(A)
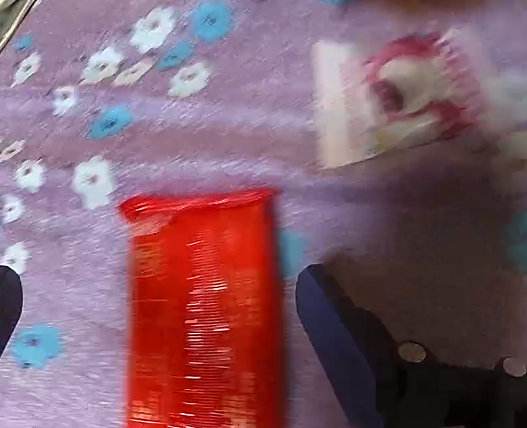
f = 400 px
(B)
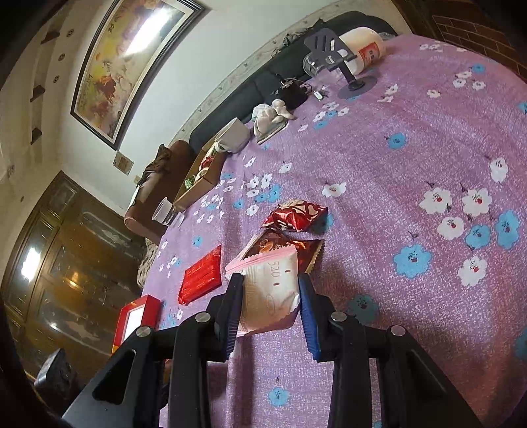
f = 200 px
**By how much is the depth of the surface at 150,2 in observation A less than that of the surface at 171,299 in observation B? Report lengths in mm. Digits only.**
116

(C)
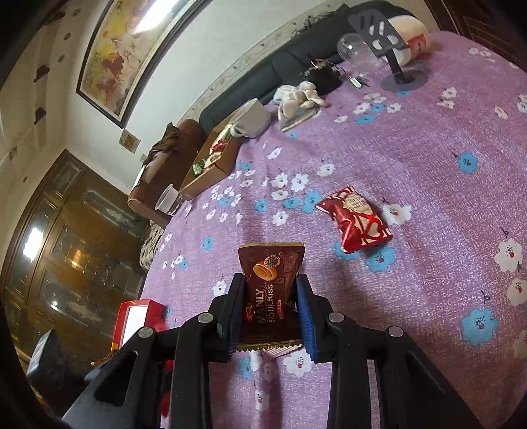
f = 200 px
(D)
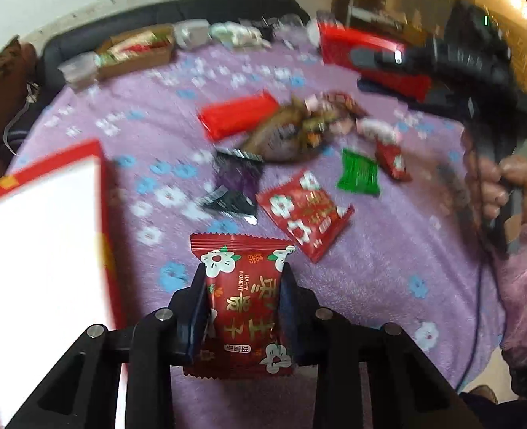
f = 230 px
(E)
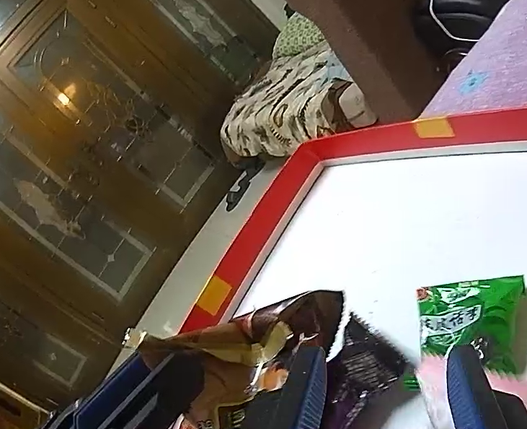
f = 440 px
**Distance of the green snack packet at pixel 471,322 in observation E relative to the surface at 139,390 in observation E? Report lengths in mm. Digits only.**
124

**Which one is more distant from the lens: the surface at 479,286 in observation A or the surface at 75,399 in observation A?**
surface at 75,399 in observation A

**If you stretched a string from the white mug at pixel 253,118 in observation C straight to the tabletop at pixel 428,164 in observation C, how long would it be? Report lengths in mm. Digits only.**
357

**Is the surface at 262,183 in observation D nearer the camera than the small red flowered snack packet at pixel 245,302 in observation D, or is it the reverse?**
small red flowered snack packet at pixel 245,302 in observation D

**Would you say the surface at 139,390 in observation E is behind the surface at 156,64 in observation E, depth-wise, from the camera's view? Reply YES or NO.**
NO

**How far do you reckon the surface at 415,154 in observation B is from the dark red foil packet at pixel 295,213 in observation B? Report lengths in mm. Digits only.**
128

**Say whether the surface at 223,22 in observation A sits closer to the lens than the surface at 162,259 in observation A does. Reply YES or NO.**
NO

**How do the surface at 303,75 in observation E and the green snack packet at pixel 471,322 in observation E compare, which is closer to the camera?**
green snack packet at pixel 471,322 in observation E

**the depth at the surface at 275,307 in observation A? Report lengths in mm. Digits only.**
134

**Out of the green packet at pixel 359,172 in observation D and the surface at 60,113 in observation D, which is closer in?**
green packet at pixel 359,172 in observation D

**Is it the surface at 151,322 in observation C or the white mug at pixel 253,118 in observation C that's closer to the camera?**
surface at 151,322 in observation C

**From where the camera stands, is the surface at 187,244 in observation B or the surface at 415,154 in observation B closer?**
surface at 415,154 in observation B

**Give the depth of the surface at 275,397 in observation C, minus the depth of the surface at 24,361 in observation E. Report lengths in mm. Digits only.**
-2587

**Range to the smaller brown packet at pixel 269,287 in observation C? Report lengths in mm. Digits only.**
110

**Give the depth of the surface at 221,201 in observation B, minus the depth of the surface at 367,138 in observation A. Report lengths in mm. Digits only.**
209

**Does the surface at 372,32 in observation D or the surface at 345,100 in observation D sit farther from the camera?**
surface at 372,32 in observation D

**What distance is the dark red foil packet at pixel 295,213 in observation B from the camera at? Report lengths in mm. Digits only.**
187

